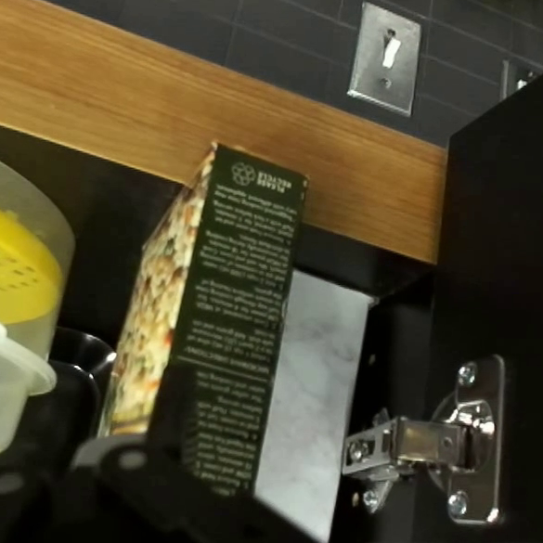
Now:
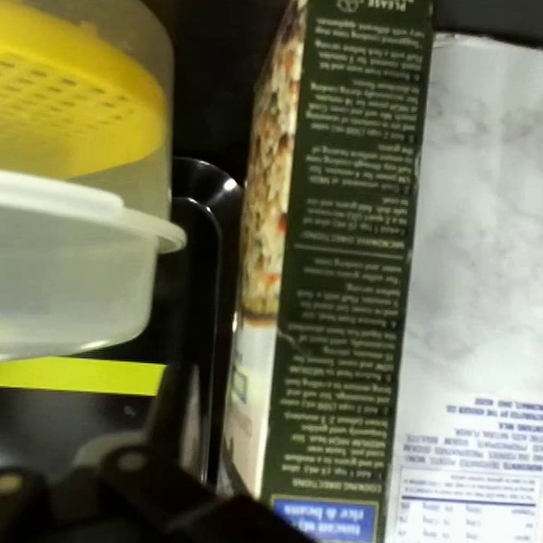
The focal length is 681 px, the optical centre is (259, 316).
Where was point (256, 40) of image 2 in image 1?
[140, 241]
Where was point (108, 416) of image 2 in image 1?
out of view
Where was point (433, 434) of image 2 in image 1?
out of view
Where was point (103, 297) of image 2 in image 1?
out of view
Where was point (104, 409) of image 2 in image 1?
out of view
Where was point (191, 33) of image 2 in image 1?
[92, 233]
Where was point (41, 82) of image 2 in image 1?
out of view
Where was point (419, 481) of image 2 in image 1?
out of view
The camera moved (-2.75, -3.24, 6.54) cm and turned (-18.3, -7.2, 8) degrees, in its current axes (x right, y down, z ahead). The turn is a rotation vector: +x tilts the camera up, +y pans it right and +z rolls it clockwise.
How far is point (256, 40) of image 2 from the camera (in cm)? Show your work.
In image 1: (140, 241)
Lens distortion: small
With the camera's turn undone = (140, 241) rotated by (18.3, 7.2, -8) degrees = (195, 21)
Shift in x = 195 - 256 = -61 px
Pixels from centre = 195 - 259 = -64 px
Depth = (focal length * move right - pixels from centre * move ahead) / shift = (681 * (-2.75) - (-64) * 6.54) / (-61) = (-1872.75 - (-418.56)) / (-61) = -1454.19 / (-61) = 23.8 cm
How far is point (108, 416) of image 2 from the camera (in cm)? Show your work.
In image 1: out of view, so can't triangulate
Depth: about 41.0 cm
